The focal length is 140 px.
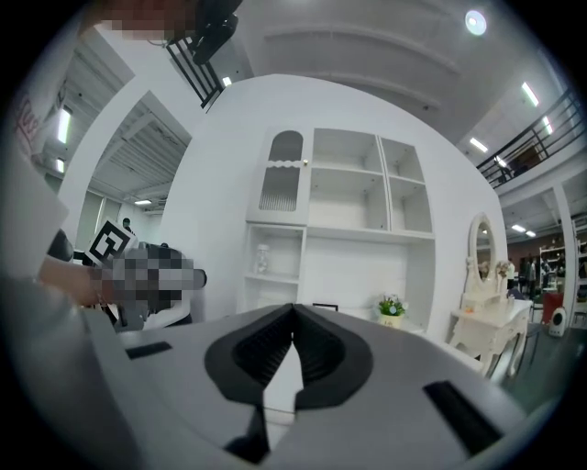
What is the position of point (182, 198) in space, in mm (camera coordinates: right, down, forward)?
(-1052, -343, 1040)

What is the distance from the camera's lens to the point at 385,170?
0.639 m

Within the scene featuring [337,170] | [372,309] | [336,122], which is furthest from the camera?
[336,122]

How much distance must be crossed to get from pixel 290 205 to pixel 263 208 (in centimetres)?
12.9

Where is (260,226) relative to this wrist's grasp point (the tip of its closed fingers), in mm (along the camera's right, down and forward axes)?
(-160, -98, 536)

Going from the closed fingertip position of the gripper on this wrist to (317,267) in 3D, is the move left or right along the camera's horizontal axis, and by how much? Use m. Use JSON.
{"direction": "right", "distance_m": 0.140}

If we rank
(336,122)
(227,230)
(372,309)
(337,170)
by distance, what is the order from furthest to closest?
1. (336,122)
2. (227,230)
3. (372,309)
4. (337,170)

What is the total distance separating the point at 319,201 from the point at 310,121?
0.828 metres

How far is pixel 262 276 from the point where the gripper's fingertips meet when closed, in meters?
0.534

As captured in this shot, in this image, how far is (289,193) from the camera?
64.2cm

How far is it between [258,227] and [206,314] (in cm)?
80.1

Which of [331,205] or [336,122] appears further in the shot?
[336,122]

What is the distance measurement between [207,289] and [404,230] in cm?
127.7

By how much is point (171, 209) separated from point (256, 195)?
1065 millimetres

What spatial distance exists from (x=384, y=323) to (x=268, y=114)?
1.926 meters

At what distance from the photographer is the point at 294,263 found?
2.724 feet

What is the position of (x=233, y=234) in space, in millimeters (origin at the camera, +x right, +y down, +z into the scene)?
(-436, -9, 912)

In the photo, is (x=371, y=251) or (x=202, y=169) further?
(x=202, y=169)

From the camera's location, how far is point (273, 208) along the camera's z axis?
0.635 m

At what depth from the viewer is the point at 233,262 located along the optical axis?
87.8 cm

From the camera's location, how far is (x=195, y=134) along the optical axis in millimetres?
1224

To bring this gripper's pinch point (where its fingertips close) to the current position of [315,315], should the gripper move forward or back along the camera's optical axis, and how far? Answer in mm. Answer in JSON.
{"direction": "back", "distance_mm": 18}

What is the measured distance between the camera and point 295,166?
66.6 cm

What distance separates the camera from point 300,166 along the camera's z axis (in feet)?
2.176

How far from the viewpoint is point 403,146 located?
687mm

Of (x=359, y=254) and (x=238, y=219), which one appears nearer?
(x=359, y=254)

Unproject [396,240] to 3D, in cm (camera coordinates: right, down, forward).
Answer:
(58.0, 2.4, 69.4)
